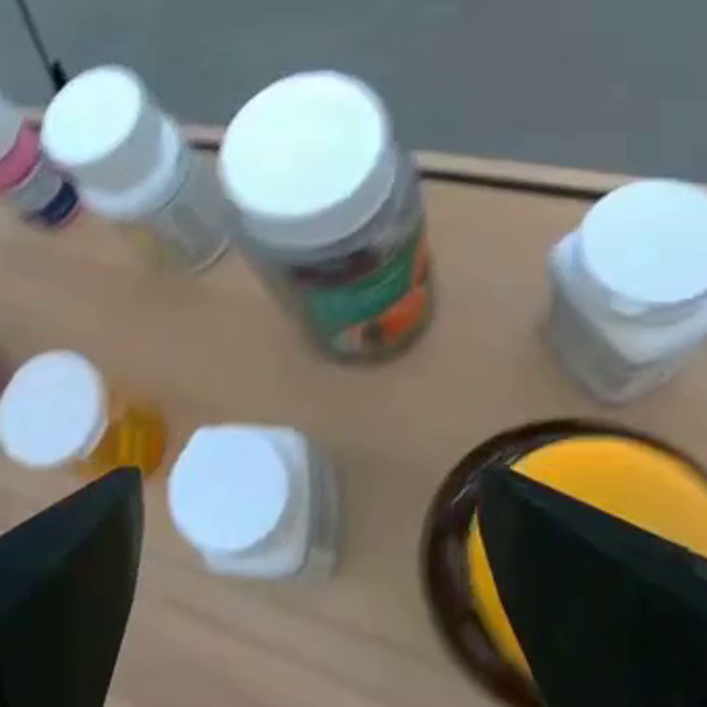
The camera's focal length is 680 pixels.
(1) If a sideways scanning beam hits the amber-yellow bottle near <69, 423> after the small white bottle near <641, 266>, is it travelling toward the right or left?
Solution: Left
(2) Which of the small white bottle near <641, 266> or the yellow cap near <608, 469> could the wrist camera touch with a longer straight move?
Solution: The small white bottle
(3) To keep a napkin apart from the amber-yellow bottle near <69, 423>, which side of the photo, left or right, should it be placed on?
Solution: Right
(4) A curtain is raised over the photo from its bottom edge. Which of the white-capped bottle near <110, 137> or the yellow cap near <608, 469> gets covered first?
Solution: The yellow cap
(5) In the camera's view, would moving the gripper a little to the left bring it sideways nearer to the yellow cap near <608, 469>?
Solution: No
(6) Someone sees this photo reflected in a mirror. Which half, left or right, should they look at to find the yellow cap near <608, 469>?
Solution: Left
